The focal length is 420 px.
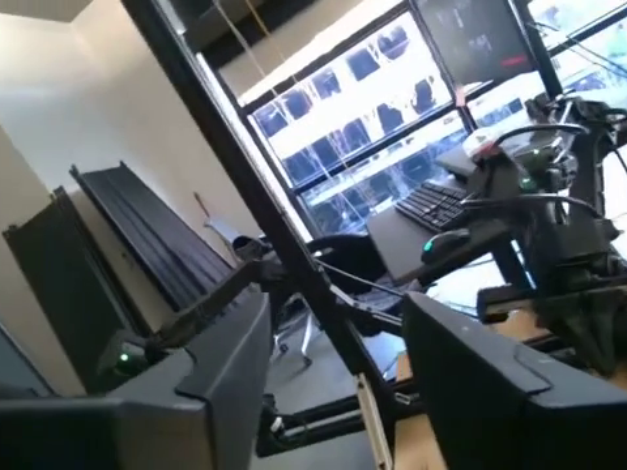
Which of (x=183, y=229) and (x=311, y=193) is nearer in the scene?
(x=183, y=229)

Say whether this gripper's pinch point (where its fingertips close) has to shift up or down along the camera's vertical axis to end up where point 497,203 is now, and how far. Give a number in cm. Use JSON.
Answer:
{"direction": "up", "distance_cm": 5.2}

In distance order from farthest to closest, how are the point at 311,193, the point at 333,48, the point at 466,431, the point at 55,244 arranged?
the point at 311,193
the point at 333,48
the point at 55,244
the point at 466,431

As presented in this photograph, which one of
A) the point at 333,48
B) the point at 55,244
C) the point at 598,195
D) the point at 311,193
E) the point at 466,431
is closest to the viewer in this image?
the point at 466,431

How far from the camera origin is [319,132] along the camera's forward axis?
12.561 ft

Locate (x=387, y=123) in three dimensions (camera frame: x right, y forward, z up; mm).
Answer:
(639, 3696, 972)

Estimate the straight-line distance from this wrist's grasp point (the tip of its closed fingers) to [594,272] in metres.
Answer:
0.424

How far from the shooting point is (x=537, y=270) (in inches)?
17.53

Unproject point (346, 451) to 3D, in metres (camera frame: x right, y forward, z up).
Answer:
(0.058, 0.744, -0.381)

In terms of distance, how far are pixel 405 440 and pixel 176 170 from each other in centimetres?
335.8

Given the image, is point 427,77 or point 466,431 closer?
point 466,431

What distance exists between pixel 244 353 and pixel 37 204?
3.199 m

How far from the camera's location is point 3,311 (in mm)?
2863

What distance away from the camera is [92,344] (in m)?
2.700

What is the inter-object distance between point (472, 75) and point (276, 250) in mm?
1016

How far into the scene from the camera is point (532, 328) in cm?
72.8

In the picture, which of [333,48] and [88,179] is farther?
[333,48]

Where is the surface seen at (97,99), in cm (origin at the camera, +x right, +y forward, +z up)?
(-184.2, 353.0, 115.2)

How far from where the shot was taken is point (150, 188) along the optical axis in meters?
3.355

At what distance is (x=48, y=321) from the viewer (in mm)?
2792

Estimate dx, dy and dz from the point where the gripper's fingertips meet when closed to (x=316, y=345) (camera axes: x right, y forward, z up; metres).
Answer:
(0.015, 2.973, -0.784)

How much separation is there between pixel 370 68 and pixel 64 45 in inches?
102.58

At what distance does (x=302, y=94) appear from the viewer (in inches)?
147.36

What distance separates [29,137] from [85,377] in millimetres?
1640

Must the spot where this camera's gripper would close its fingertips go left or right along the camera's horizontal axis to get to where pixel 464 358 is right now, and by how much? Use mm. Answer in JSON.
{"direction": "right", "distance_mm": 19}

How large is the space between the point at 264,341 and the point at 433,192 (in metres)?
1.371

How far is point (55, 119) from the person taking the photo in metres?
3.011
